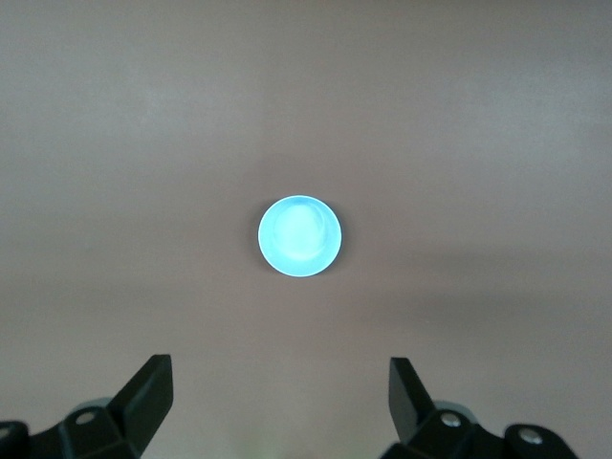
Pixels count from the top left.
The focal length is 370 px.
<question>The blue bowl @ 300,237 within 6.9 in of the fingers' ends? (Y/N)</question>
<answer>N</answer>
